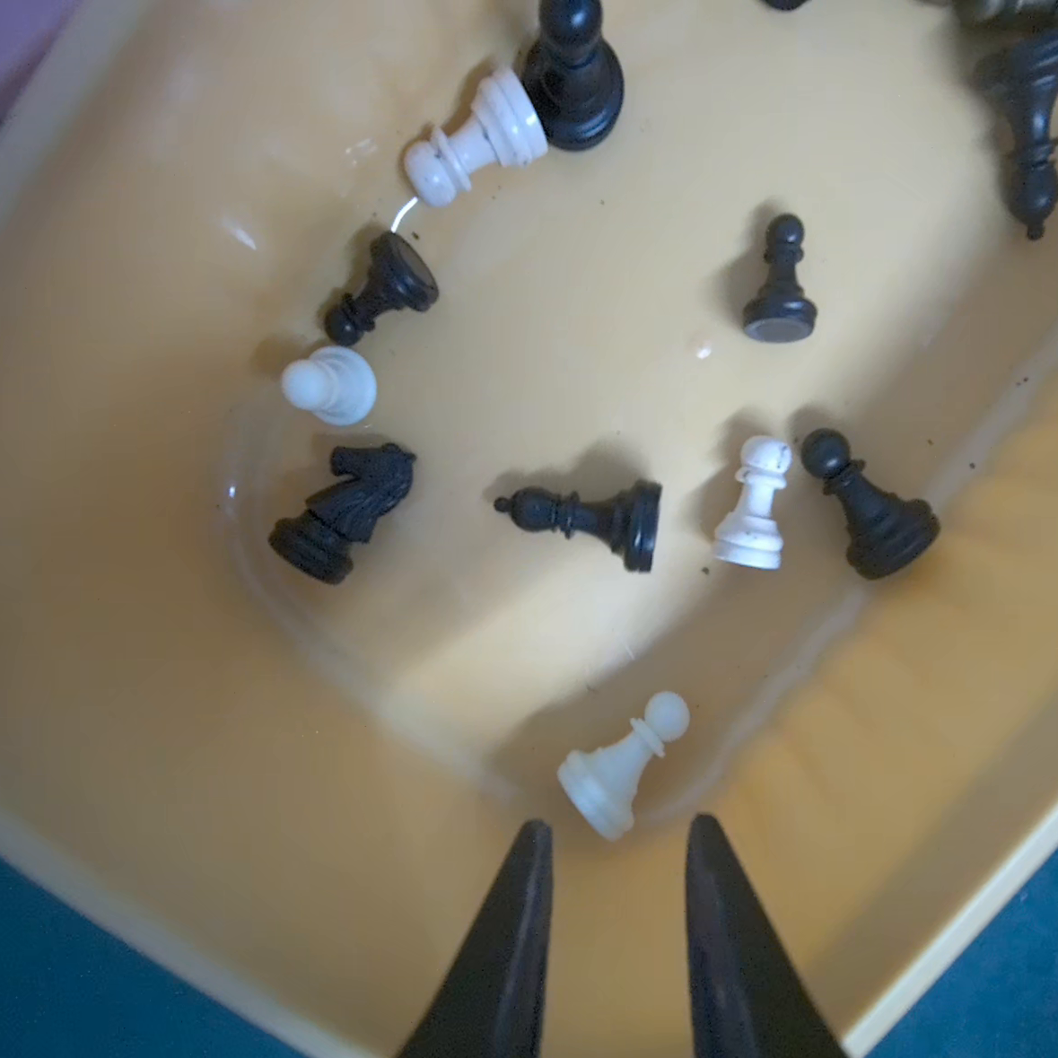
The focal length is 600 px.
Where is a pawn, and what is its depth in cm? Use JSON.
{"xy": [598, 775], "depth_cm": 14.0}
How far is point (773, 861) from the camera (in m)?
0.123
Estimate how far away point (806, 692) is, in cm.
14.4
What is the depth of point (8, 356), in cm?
7.9
